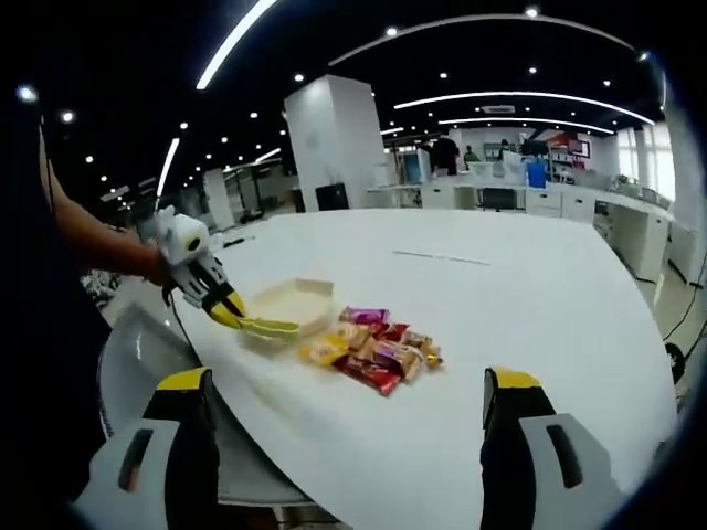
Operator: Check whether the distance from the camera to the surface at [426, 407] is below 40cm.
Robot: Yes
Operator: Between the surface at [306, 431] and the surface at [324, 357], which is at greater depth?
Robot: The surface at [324, 357]
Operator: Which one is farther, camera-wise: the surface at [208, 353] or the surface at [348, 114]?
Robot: The surface at [348, 114]
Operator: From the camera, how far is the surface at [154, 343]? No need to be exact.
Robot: 34cm
